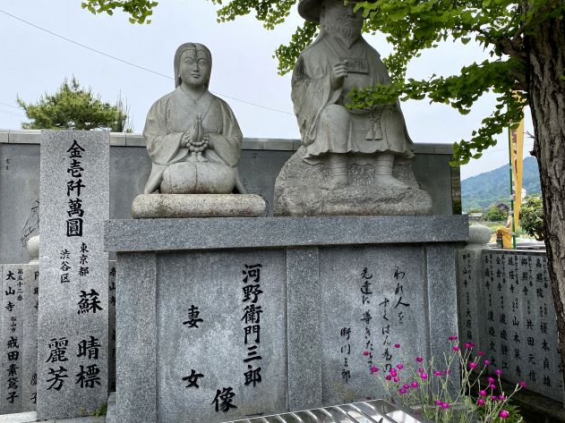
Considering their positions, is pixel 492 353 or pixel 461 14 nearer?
pixel 461 14

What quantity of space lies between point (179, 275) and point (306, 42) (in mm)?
4522

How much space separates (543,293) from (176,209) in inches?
146

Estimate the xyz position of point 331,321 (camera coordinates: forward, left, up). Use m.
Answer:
(3.99, -0.42, -0.94)

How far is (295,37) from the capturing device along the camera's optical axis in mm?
6793

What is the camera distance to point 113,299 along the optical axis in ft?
16.2

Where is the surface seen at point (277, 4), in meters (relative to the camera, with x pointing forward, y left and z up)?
(6.55, 0.08, 2.93)

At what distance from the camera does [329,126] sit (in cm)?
442

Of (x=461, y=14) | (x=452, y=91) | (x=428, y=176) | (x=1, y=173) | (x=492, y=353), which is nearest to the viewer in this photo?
(x=461, y=14)

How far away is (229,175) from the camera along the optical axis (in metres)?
4.10

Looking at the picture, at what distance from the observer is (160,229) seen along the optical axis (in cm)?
352

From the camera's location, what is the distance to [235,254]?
3.79 m

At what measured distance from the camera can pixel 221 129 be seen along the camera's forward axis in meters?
4.42

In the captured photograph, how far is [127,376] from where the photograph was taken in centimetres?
346

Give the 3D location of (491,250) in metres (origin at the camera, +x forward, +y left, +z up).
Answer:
(5.50, -2.47, -0.47)

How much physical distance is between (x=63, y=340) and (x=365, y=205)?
3110 mm

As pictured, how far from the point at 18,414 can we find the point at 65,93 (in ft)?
59.8

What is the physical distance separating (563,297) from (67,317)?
13.9ft

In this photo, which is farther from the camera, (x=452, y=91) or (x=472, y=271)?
(x=472, y=271)

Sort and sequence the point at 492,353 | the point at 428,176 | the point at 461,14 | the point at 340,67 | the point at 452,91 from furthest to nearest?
the point at 428,176
the point at 492,353
the point at 340,67
the point at 452,91
the point at 461,14

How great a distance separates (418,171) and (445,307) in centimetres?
387

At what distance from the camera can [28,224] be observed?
653 centimetres

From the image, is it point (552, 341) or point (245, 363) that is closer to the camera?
point (245, 363)
